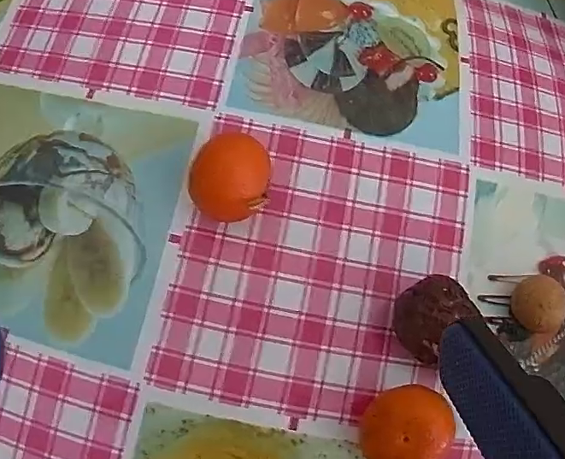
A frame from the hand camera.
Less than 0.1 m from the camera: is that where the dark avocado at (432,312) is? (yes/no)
no
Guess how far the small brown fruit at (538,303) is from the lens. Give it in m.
0.202 m
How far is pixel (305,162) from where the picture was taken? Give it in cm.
23.2 cm
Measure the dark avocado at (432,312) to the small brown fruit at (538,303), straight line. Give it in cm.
5.4 cm
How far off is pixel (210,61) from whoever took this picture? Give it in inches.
9.4 in
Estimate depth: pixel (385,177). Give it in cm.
23.3 cm
